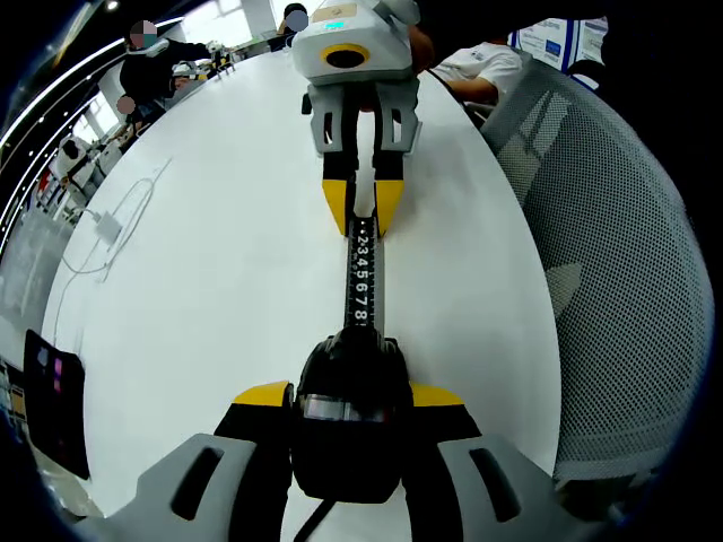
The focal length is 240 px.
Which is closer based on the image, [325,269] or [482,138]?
[325,269]

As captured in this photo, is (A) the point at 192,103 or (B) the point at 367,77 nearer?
(B) the point at 367,77

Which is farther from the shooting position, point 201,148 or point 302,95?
point 302,95

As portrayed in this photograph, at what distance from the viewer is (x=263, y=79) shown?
0.554 meters

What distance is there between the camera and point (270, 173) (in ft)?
0.870

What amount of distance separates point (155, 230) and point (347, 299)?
0.309 metres

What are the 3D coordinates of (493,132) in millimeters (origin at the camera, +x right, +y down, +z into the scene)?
(197, -203, 255)

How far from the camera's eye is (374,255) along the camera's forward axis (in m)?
0.191

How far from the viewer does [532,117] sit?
0.622ft

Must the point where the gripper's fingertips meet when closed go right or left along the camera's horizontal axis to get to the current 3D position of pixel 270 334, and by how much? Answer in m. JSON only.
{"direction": "left", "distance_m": 0.070}

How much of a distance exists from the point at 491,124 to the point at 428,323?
0.300 metres

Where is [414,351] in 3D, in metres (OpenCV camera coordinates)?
(0.042, 0.055, 0.161)

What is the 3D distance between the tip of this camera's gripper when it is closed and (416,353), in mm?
60

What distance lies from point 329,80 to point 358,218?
121mm

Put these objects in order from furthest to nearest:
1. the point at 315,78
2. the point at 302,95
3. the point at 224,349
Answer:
1. the point at 302,95
2. the point at 224,349
3. the point at 315,78

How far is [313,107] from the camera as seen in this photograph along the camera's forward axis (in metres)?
0.159

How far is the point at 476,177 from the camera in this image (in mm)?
230

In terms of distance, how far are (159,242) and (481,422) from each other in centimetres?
40.3

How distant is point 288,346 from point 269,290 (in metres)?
0.051

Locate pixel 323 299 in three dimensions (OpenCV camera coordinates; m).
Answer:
(-0.025, 0.019, 0.184)

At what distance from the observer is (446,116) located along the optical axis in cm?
29.7

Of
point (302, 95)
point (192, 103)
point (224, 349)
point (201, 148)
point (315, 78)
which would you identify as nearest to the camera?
point (315, 78)

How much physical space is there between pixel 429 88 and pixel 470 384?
0.506 meters

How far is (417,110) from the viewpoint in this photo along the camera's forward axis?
0.311 m

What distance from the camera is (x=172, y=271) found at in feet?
0.707

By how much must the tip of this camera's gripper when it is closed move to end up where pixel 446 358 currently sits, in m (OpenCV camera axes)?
(0.062, 0.002, 0.041)

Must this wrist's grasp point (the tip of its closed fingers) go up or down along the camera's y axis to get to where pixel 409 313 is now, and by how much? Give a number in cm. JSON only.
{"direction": "up", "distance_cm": 3.0}
